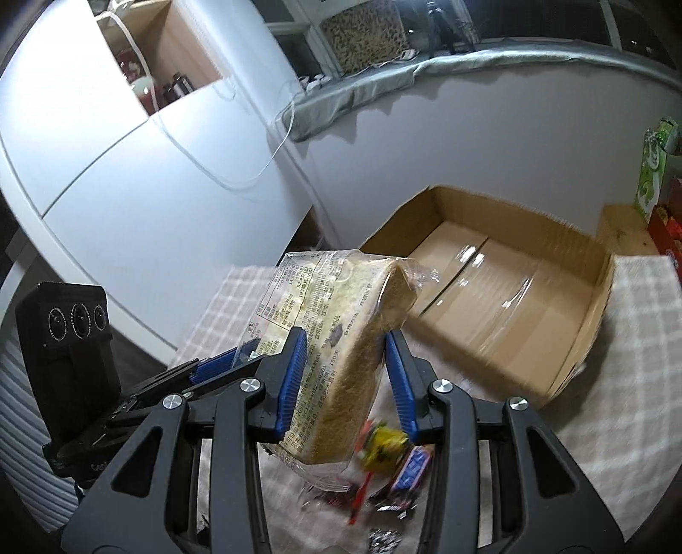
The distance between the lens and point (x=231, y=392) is 7.1 cm.
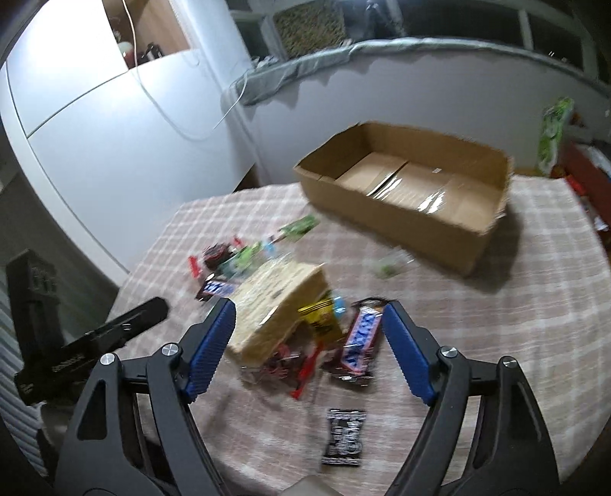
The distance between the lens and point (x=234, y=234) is 35.7 cm.
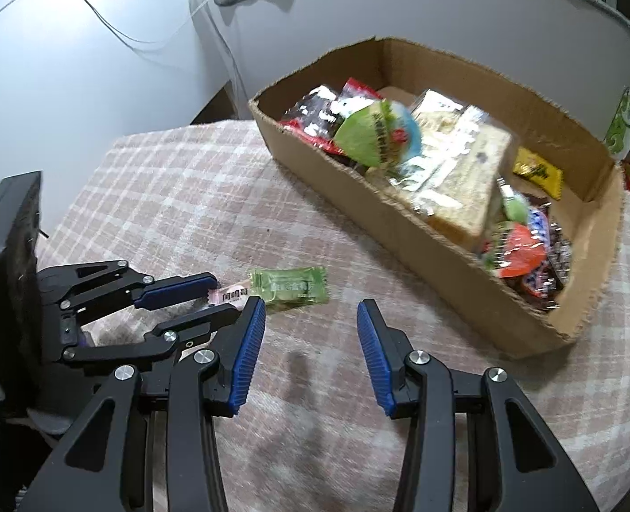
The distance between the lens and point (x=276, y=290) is 17.5 cm.
